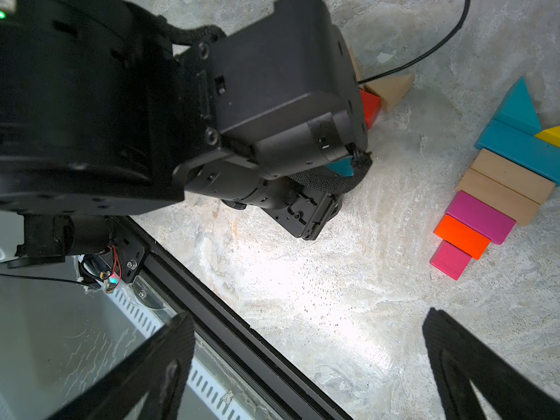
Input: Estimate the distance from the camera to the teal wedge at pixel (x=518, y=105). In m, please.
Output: Roughly 0.221 m
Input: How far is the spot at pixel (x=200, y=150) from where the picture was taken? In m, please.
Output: Roughly 0.115 m
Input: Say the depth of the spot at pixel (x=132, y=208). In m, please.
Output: Roughly 0.120 m
